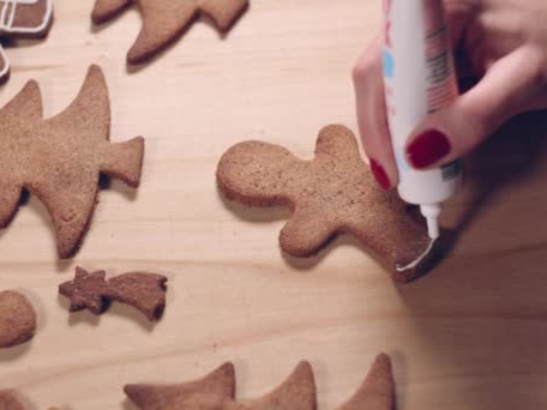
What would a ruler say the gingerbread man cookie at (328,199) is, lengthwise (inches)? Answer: 3.9
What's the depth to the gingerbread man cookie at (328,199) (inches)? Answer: 20.1
